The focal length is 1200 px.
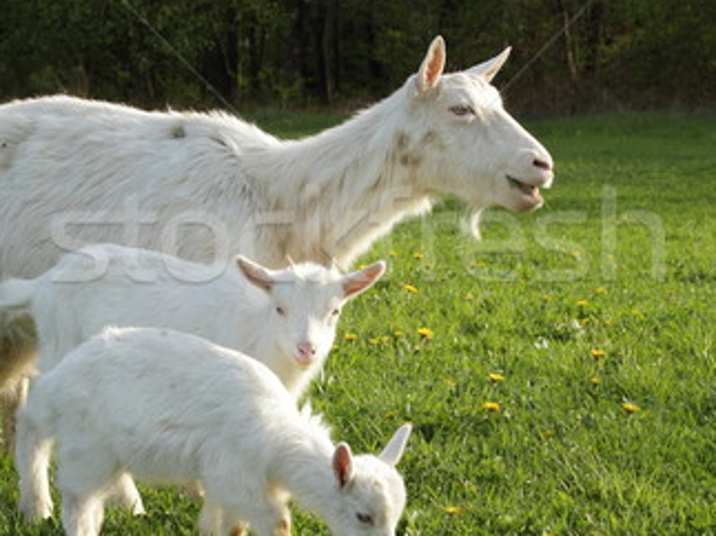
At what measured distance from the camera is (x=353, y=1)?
41.0 meters

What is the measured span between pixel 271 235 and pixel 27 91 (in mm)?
40870

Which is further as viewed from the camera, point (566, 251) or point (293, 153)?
point (566, 251)

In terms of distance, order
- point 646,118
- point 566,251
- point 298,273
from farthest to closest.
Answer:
point 646,118 > point 566,251 > point 298,273

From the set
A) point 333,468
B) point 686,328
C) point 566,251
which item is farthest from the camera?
point 566,251

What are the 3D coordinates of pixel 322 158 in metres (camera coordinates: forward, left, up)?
(6.17, 0.18, 0.57)

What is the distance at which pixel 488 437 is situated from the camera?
593cm

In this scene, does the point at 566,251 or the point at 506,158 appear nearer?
the point at 506,158

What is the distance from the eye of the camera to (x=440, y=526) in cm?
483

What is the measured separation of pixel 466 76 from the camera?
249 inches

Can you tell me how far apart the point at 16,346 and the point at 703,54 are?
32380mm

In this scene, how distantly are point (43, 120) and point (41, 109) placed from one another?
0.47 feet

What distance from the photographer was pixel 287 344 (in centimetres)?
492

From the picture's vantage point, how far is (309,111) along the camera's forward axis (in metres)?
33.5

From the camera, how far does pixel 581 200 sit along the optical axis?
16703 millimetres

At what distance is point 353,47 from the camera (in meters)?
44.1

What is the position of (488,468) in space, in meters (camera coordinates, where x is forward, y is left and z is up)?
(5.47, -0.59, -0.91)

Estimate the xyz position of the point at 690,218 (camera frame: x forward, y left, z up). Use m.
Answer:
(14.92, -4.13, 0.62)

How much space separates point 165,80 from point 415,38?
8.28m

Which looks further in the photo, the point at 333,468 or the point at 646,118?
the point at 646,118

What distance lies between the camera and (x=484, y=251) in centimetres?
1248

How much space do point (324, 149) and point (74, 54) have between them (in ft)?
114

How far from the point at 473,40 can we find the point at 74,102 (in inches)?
1257
